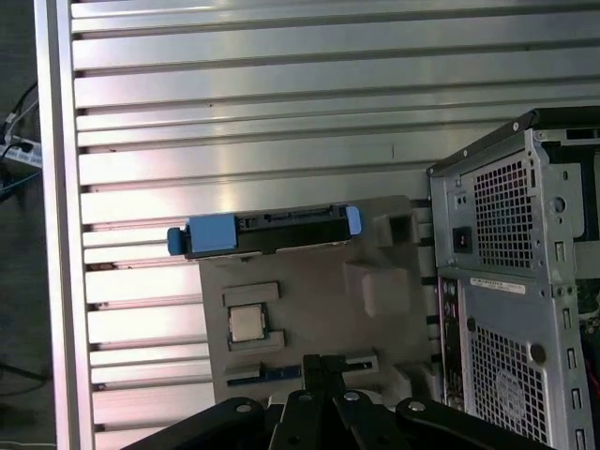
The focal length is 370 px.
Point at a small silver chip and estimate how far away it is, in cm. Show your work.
Pixel: (247, 319)
Edges: (230, 325), (264, 321)
Apparent span = sqrt((264 - 230)^2 + (325 - 321)^2) = 34 px
Real span ≈ 3.2 cm
Distance = focal length * real span / apparent span = 370 * 3.2 / 34 = 34.8 cm
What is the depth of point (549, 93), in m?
0.392
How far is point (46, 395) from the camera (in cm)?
117.0
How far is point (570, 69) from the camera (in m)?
0.394
